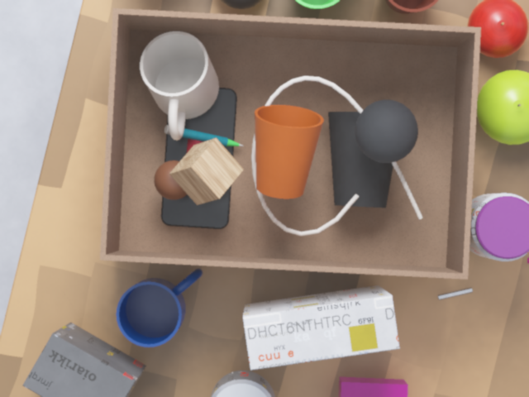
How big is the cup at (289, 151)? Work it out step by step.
Real size ≈ 10.2 cm
Edges: (289, 106), (289, 198)
Size in the image = 198 − 106 = 92 px
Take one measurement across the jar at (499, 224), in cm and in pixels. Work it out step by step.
Real size ≈ 6.9 cm
Edges: (499, 193), (499, 260)
Size in the image = 260 − 193 = 67 px
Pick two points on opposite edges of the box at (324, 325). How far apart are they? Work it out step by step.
Real size ≈ 15.0 cm
Edges: (246, 337), (394, 316)
Size in the image = √((394 − 246)² + (337 − 316)²) = 149 px
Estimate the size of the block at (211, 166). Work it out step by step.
Real size ≈ 6.3 cm
Edges: (185, 190), (228, 152)
Size in the image = √((228 − 185)² + (190 − 152)²) = 57 px
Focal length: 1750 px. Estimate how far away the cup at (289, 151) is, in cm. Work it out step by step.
Depth = focal length × real size / size in the image = 1750 × 10.2 / 92 = 194.0 cm
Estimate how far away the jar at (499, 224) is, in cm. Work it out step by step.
Depth = focal length × real size / size in the image = 1750 × 6.9 / 67 = 180.2 cm
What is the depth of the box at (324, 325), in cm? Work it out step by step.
Depth = focal length × real size / size in the image = 1750 × 15.0 / 149 = 176.2 cm
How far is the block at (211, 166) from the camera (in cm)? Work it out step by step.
Depth = focal length × real size / size in the image = 1750 × 6.3 / 57 = 193.4 cm
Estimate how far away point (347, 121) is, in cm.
189.9
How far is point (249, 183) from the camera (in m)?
1.974
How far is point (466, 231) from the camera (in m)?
1.807
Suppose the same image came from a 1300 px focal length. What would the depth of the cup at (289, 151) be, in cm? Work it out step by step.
Depth = focal length × real size / size in the image = 1300 × 10.2 / 92 = 144.1 cm
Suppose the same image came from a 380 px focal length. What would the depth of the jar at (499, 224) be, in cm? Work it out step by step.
Depth = focal length × real size / size in the image = 380 × 6.9 / 67 = 39.1 cm
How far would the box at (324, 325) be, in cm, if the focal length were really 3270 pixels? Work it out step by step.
Depth = focal length × real size / size in the image = 3270 × 15.0 / 149 = 329.2 cm
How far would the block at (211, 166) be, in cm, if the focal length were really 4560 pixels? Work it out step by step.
Depth = focal length × real size / size in the image = 4560 × 6.3 / 57 = 504.0 cm
